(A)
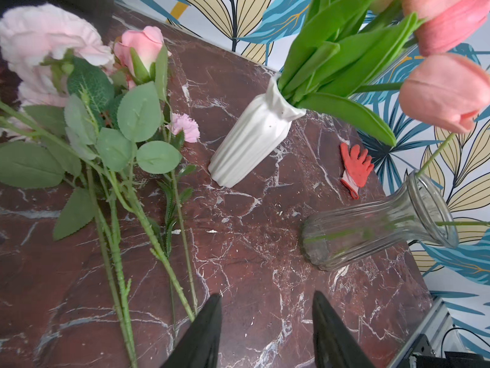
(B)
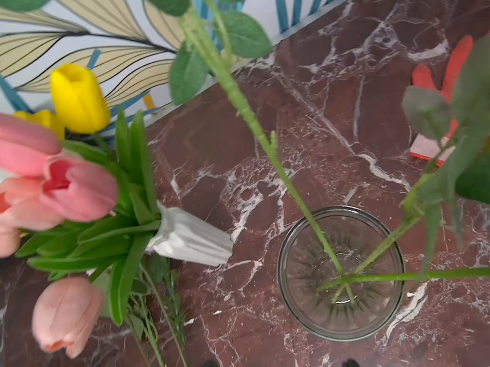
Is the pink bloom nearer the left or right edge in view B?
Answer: left
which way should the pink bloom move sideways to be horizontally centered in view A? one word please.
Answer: left
